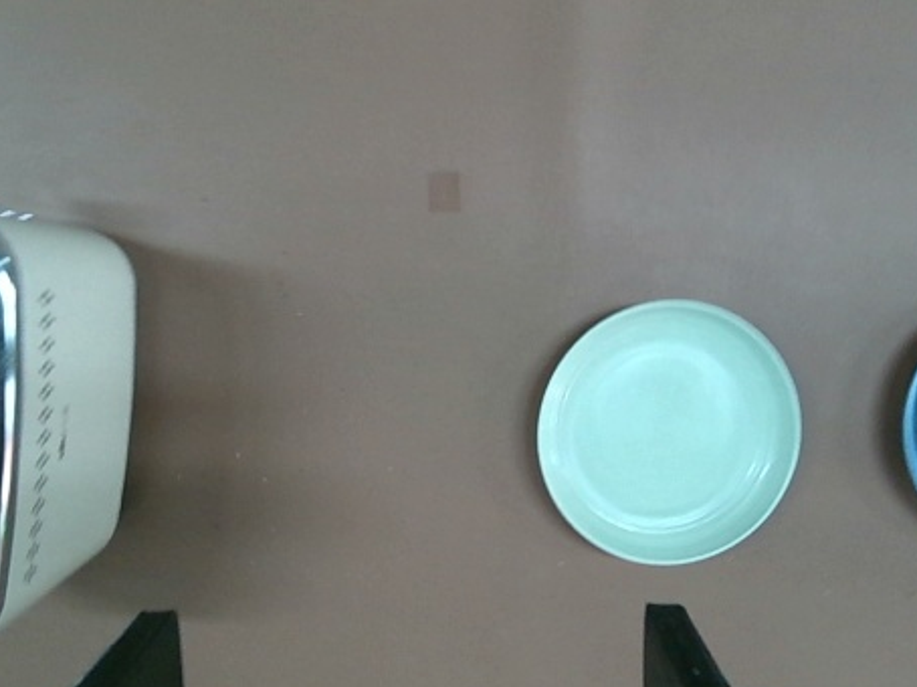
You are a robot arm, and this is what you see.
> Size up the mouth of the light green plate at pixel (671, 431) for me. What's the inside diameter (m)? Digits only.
0.184
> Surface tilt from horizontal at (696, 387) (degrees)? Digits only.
2
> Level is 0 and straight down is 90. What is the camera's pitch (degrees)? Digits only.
85
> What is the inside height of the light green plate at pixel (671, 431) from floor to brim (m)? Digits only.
0.013
